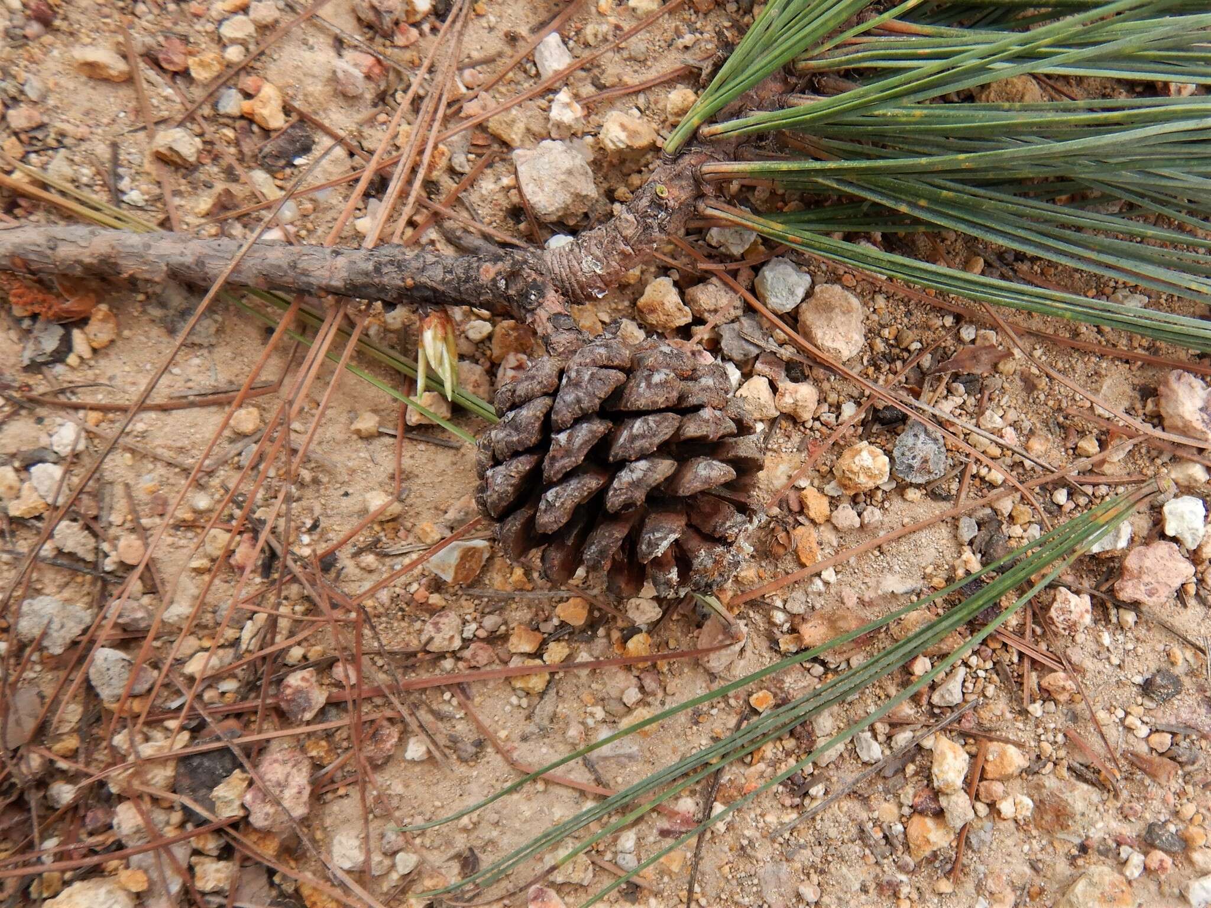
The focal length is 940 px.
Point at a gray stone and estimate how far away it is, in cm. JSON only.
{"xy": [52, 621], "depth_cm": 23.4}
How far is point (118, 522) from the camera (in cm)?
24.2
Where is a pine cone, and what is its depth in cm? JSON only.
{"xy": [621, 467], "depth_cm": 20.2}
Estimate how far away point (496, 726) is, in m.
0.242
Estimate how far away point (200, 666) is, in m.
0.238
